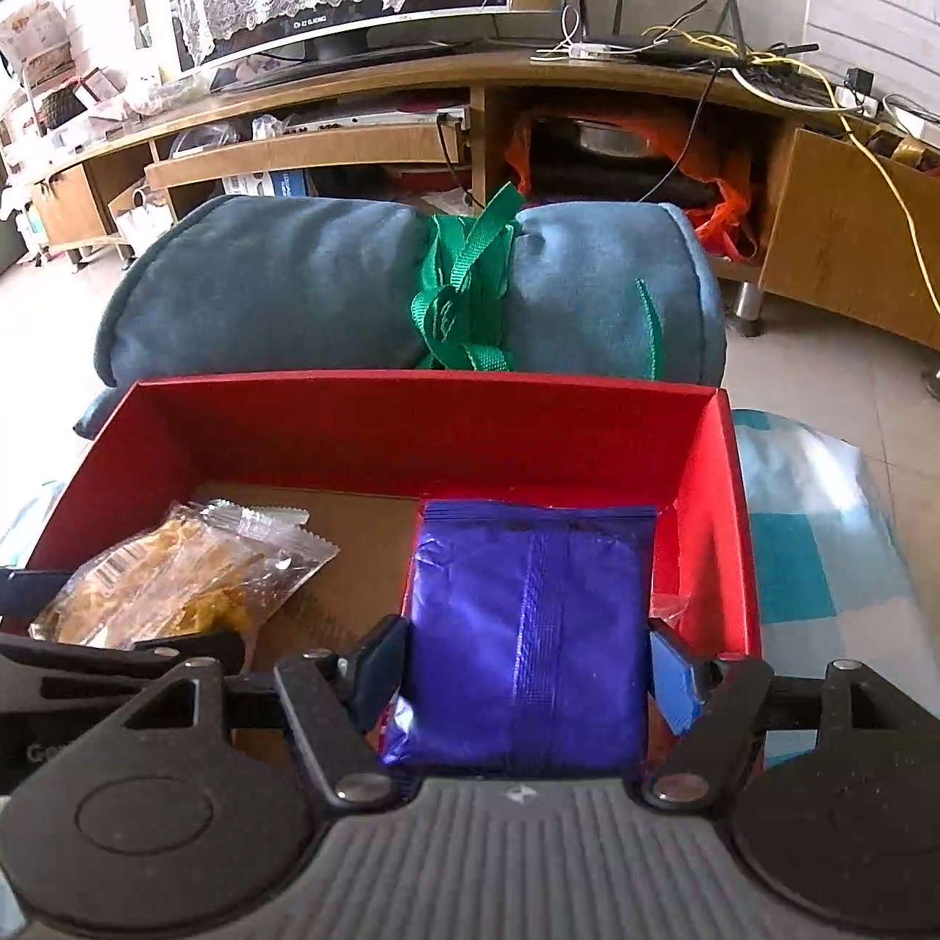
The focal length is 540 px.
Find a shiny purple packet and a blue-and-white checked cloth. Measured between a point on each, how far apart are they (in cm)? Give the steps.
Shiny purple packet: at (526, 677), depth ≈ 12.0 cm
Blue-and-white checked cloth: at (835, 592), depth ≈ 20.4 cm
Difference across the image ≈ 13.6 cm
Depth difference = 20.4 − 12.0 = 8.4 cm
Distance = √(difference across the image² + depth difference²) = √(13.6² + 8.4²) = 16.0 cm
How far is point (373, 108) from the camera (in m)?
0.59
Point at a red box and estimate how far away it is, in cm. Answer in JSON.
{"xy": [413, 435], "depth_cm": 21.9}
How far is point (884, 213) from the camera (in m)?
0.45
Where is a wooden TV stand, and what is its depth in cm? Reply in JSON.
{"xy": [827, 220], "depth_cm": 50.0}
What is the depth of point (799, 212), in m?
0.51
